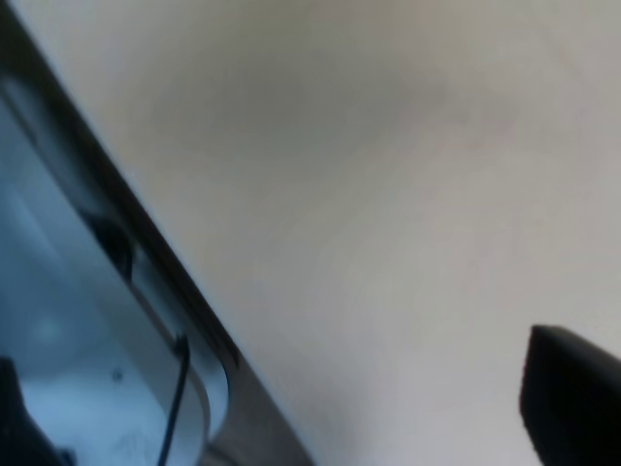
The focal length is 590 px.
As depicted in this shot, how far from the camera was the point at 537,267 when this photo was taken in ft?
1.092

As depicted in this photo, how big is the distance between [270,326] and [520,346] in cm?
13.8

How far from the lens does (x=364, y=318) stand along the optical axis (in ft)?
1.078

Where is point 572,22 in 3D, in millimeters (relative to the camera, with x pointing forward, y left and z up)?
(342, -146, 127)

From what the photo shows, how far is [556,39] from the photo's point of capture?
34.2 centimetres

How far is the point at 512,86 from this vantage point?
340 millimetres

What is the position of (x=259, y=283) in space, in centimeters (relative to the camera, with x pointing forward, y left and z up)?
(32.9, 3.1, -2.1)

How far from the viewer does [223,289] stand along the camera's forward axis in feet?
1.076

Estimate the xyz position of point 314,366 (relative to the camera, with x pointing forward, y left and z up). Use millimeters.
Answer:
(326, 1, -66)

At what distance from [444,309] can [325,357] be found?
7.1 cm

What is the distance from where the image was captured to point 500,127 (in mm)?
338

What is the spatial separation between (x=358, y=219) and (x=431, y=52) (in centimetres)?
10.4

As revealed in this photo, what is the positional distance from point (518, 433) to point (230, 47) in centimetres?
26.6

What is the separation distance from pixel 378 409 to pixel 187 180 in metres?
0.164

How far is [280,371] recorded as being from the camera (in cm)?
32.5

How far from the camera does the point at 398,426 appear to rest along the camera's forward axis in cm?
32.4

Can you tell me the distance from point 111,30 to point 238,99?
0.265 ft

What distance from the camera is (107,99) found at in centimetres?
33.4
